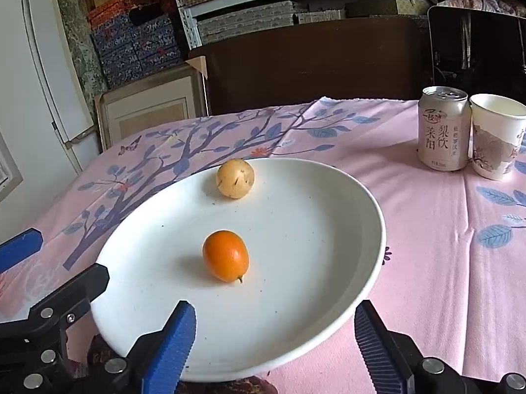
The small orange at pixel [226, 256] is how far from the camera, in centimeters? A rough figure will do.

roughly 23 cm

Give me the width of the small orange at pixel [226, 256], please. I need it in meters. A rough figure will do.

roughly 0.04 m

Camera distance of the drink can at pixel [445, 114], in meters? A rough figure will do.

roughly 0.27 m

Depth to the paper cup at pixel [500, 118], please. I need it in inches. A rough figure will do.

roughly 9 in

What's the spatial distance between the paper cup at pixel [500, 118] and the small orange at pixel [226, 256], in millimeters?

roughly 294 mm

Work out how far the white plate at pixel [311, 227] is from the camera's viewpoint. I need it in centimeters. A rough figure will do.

roughly 28 cm

